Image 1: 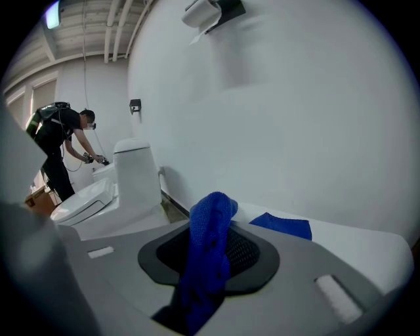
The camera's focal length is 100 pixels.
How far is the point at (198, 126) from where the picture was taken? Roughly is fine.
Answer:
37 centimetres.
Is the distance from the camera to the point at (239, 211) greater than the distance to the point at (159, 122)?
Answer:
No.
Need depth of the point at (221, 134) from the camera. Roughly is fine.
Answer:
31 centimetres.
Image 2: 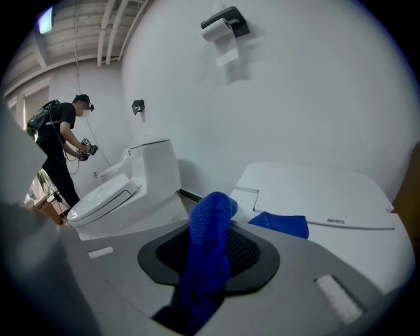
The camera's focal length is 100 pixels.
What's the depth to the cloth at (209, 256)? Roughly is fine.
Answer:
7 centimetres.
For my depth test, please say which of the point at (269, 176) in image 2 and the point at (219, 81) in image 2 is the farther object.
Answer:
The point at (219, 81) in image 2.
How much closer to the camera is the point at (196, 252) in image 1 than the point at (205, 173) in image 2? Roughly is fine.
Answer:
60 centimetres.
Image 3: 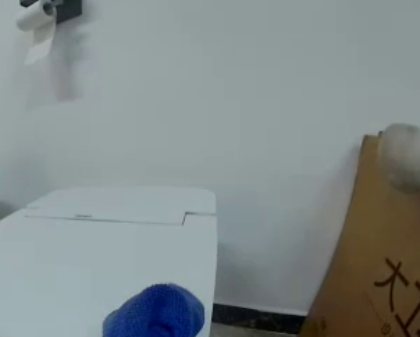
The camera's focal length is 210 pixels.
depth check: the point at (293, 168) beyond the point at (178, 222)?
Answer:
Yes.
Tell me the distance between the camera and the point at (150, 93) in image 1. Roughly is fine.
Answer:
60 centimetres.
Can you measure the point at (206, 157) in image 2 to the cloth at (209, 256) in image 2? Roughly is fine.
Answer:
56 centimetres.
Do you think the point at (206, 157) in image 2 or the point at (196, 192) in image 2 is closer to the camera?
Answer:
The point at (206, 157) in image 2.
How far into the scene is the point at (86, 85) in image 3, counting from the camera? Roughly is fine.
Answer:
57 centimetres.
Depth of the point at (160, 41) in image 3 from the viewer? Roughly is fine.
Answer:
54 centimetres.
